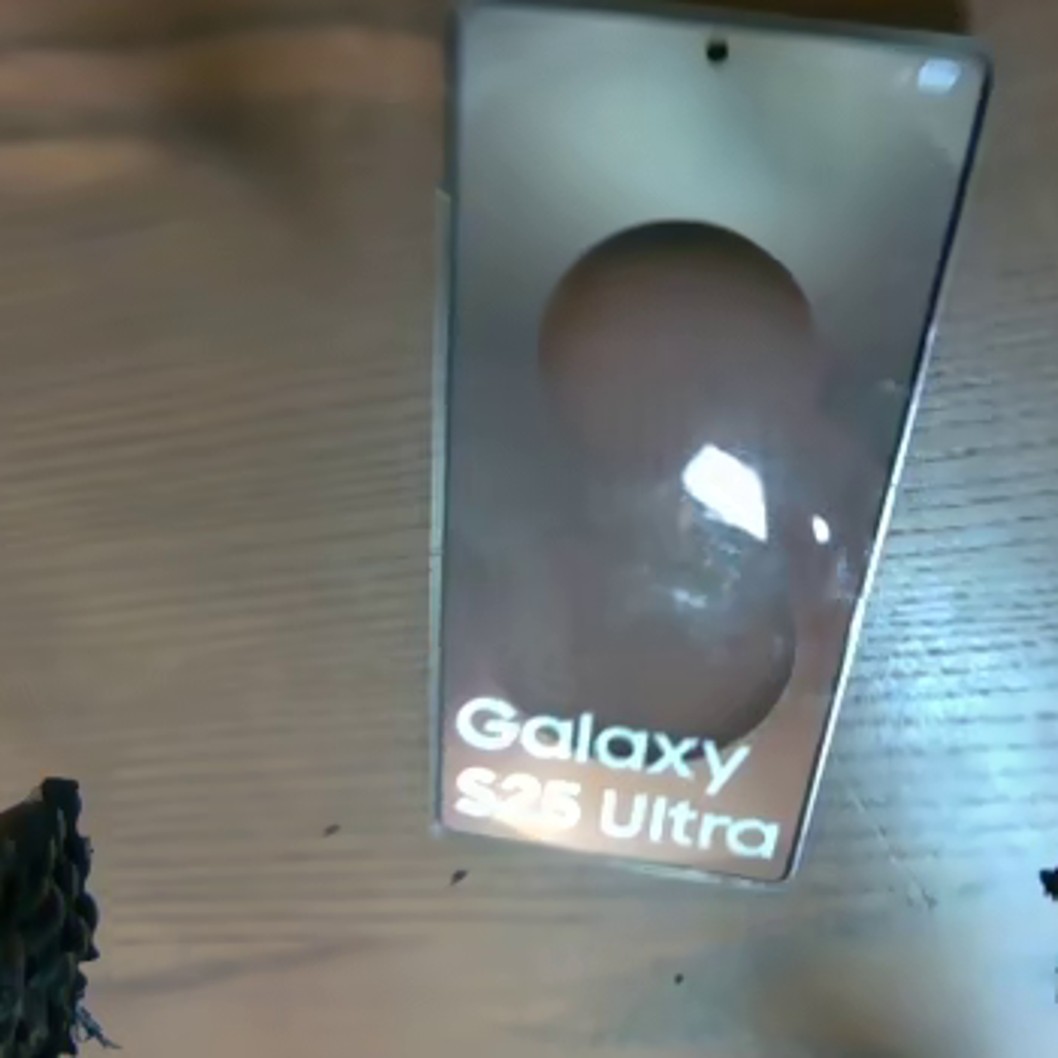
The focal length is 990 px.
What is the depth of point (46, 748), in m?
0.221
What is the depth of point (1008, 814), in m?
0.208
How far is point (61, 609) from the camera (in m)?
0.203
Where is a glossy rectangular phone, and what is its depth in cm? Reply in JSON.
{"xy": [711, 161], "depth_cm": 14.5}
